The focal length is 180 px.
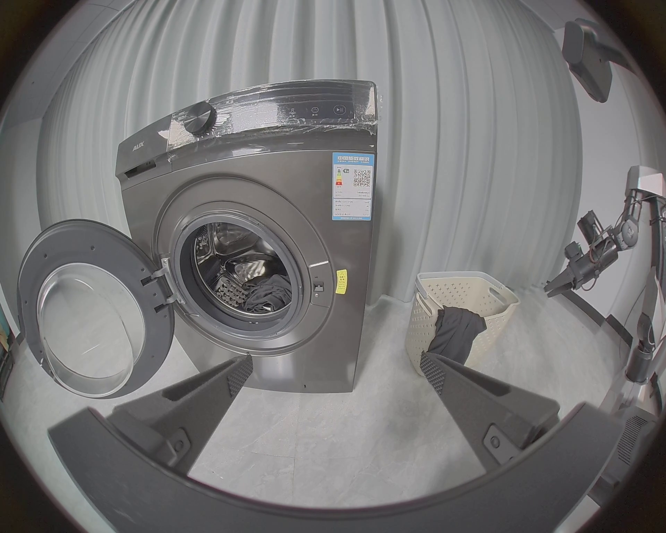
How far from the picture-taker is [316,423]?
465 mm

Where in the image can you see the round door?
[89,306]

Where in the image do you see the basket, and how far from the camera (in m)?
(464, 278), 0.673 m

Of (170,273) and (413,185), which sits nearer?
(170,273)

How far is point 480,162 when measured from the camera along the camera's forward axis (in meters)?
0.704

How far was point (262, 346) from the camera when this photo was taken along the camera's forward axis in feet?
1.464

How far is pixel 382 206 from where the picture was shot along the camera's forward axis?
0.772 metres

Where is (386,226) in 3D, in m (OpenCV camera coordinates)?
(0.259, -0.195, 0.843)

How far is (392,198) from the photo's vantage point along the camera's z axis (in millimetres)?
817

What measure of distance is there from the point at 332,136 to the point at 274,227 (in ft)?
0.594

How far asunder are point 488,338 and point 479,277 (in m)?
0.272

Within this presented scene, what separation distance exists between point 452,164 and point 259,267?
1.023 metres

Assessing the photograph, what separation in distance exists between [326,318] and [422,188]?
75.8 centimetres

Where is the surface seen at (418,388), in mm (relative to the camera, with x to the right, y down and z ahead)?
(327, 465, 560)

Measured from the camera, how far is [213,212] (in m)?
0.294

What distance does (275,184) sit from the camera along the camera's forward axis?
272 mm

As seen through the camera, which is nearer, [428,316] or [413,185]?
[428,316]

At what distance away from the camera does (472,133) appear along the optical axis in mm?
661

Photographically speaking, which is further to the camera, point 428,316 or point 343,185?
point 428,316
